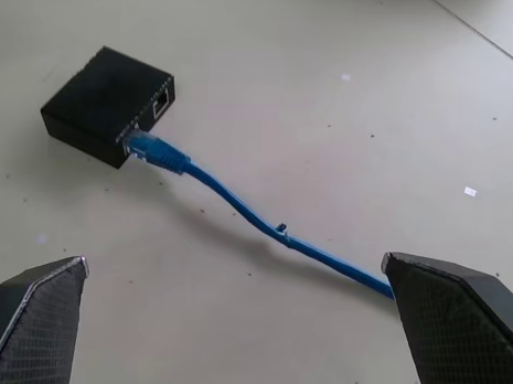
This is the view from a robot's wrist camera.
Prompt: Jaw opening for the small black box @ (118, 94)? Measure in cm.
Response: About 5.7 cm.

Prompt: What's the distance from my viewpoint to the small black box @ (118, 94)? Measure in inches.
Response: About 8.6 in.

